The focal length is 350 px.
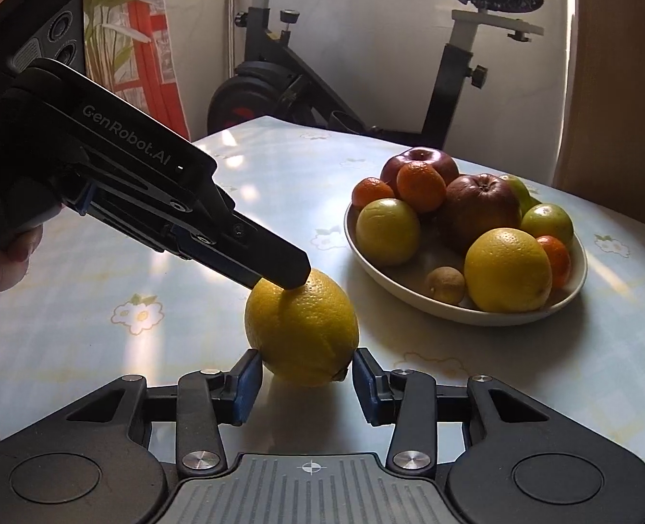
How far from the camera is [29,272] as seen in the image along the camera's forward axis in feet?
0.929

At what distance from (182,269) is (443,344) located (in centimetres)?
20.5

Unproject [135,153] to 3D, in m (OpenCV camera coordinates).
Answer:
(-0.055, -0.032, 0.093)

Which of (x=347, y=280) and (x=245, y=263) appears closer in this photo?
(x=245, y=263)

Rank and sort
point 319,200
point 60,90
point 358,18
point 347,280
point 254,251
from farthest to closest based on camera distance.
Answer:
1. point 358,18
2. point 319,200
3. point 347,280
4. point 254,251
5. point 60,90

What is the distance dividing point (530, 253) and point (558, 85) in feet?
3.028

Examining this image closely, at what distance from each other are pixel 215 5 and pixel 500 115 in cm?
110.0

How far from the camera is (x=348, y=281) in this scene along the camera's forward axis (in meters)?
0.254

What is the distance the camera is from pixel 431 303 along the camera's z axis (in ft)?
0.643

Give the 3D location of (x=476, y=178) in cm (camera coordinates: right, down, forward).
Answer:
(11.5, -6.2, 24.5)

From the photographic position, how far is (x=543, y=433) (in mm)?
58

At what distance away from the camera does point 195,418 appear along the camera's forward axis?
7.1cm

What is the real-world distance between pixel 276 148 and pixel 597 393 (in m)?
0.470

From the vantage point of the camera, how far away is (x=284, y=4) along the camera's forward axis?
41.52 inches

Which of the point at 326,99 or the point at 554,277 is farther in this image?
the point at 326,99

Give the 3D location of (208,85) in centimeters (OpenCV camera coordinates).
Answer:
(-43.6, -68.7, 122.2)

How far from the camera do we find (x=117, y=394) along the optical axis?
75 mm

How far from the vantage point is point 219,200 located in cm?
11.8

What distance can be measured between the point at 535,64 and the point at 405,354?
987mm

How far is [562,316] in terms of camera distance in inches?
8.32

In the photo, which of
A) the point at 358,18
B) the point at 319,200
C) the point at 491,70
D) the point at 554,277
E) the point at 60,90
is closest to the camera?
the point at 60,90

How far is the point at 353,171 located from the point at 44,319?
0.355 metres

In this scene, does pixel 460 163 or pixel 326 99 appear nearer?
pixel 460 163
